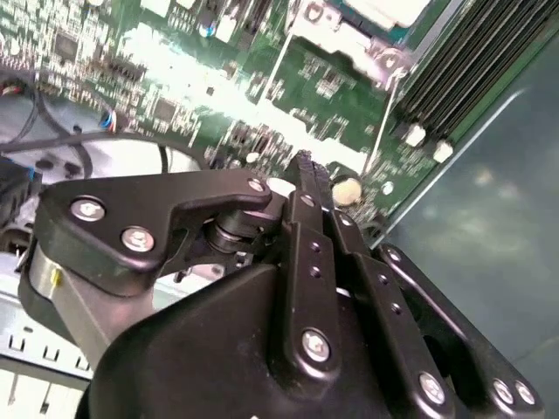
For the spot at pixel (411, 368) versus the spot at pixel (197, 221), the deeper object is the spot at pixel (197, 221).
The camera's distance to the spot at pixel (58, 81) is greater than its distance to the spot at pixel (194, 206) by 10.3 centimetres.
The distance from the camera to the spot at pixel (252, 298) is 7.6 centimetres.
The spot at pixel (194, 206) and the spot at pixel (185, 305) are 3.1 centimetres apart.
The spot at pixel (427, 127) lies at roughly 19.8 centimetres from the camera.
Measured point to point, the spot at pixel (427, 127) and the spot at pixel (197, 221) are 15.6 centimetres apart.
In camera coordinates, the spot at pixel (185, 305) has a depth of 6.8 centimetres.
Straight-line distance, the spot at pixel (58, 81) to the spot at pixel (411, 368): 22.3 centimetres.
